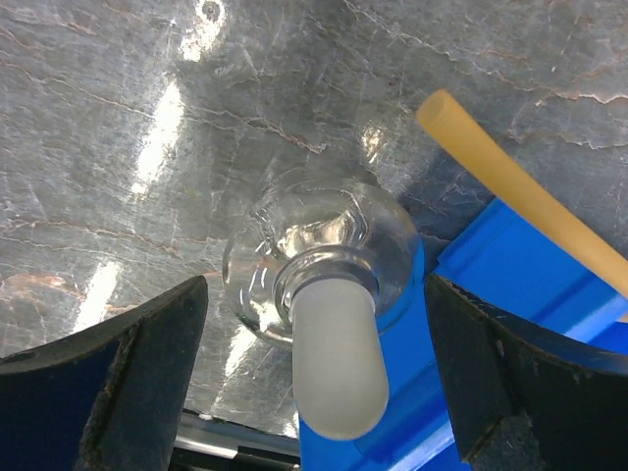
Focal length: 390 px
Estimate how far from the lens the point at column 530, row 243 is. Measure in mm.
163
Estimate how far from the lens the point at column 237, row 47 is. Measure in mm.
147
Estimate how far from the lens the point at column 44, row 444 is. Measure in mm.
64
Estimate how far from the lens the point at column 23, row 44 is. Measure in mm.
138
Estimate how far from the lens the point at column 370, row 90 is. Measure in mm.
161
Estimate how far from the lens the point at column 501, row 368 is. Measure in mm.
87
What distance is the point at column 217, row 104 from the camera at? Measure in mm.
156
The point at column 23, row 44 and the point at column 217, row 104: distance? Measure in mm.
70
